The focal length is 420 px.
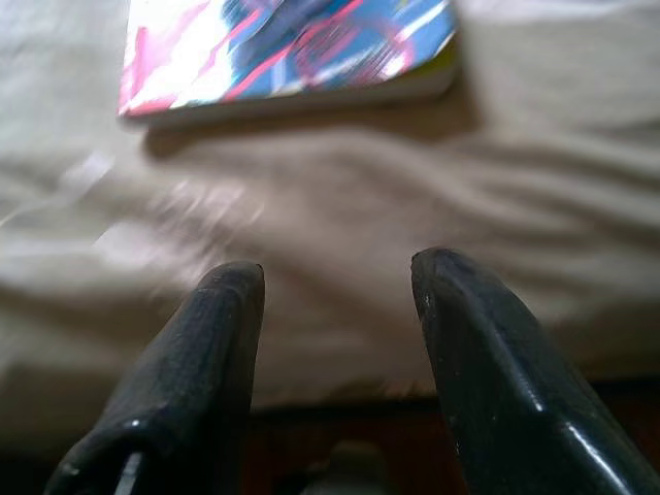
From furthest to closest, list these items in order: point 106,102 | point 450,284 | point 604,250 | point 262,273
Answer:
point 106,102, point 604,250, point 262,273, point 450,284

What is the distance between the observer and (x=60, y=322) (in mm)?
168

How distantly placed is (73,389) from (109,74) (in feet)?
0.461

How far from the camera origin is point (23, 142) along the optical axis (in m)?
0.178

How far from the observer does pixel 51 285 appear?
0.164m

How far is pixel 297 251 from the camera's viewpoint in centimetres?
15.7

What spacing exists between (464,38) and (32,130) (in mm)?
187

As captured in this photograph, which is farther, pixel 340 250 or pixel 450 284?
pixel 340 250

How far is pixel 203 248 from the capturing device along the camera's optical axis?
16.1cm

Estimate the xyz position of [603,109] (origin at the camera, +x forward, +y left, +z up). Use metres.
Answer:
(0.150, -0.099, 0.048)

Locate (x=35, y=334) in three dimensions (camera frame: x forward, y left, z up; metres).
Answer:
(0.171, 0.123, -0.038)

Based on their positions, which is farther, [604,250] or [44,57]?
[44,57]

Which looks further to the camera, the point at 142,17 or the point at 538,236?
the point at 142,17

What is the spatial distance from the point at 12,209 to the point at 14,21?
0.100 meters

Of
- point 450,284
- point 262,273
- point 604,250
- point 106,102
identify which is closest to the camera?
point 450,284

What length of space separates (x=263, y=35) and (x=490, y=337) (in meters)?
0.156

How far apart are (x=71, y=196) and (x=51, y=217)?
1.2 centimetres

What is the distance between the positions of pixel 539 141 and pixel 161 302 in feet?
0.513

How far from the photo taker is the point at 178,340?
0.062 meters

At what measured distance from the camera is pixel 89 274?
163 millimetres

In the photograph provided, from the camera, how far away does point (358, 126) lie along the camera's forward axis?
15.9 centimetres

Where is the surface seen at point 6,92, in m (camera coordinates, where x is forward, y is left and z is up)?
(0.188, 0.147, 0.068)

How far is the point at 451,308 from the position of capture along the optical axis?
0.076m
